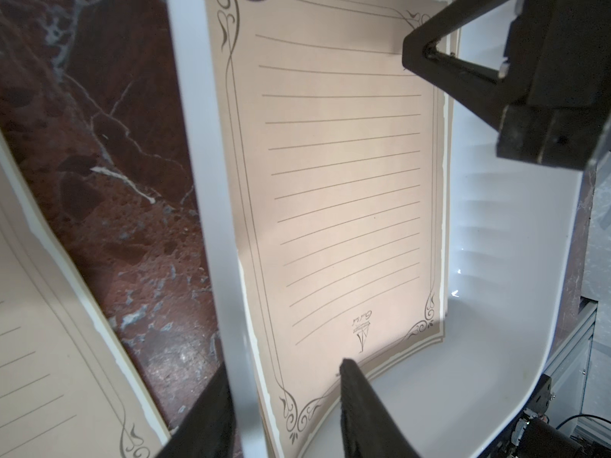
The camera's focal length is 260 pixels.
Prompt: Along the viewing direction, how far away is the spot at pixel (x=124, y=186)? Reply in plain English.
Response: From the viewpoint of this photo, the spot at pixel (x=124, y=186) is 0.111 meters away.

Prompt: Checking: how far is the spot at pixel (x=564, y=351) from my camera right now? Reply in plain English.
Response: The z-distance from the camera to the spot at pixel (x=564, y=351) is 0.494 meters.

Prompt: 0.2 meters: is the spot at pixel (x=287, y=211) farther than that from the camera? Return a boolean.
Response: False

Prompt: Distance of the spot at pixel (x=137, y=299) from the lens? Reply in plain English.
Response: The image puts the spot at pixel (x=137, y=299) at a depth of 0.121 meters.

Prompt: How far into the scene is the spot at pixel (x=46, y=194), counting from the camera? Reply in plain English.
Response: The z-distance from the camera to the spot at pixel (x=46, y=194) is 0.097 meters.

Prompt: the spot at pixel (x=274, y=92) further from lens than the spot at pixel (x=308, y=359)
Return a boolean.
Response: False

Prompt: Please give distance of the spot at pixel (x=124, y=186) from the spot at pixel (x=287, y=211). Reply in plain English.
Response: distance from the spot at pixel (x=124, y=186) to the spot at pixel (x=287, y=211) is roughly 0.082 meters

